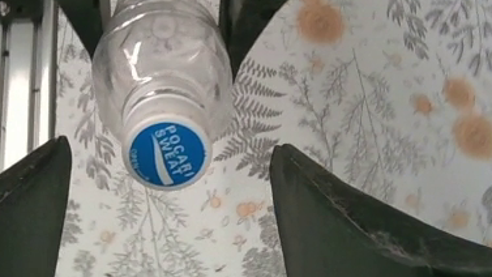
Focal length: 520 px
Which side edge of the frame is the bottle at column 161, row 60 farthest from: right or left?
Answer: right
Pushing the bottle at column 161, row 60 from its right side in the image, would it travel toward the middle or the edge of the photo?
Answer: the edge
